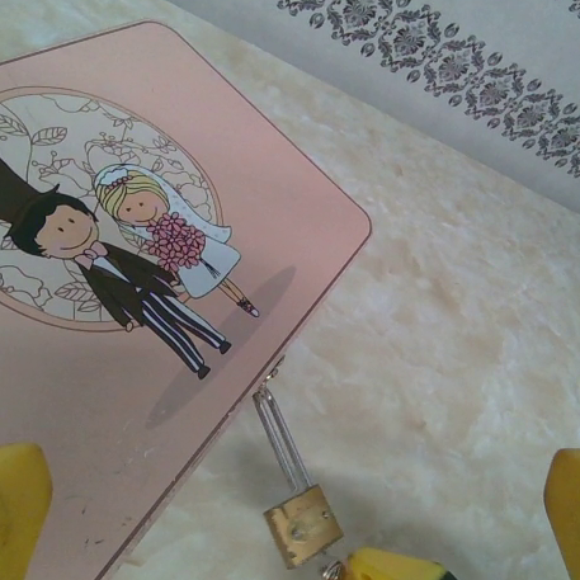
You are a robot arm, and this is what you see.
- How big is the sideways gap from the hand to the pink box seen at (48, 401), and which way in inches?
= left: 3
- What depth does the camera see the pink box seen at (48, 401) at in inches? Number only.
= 6
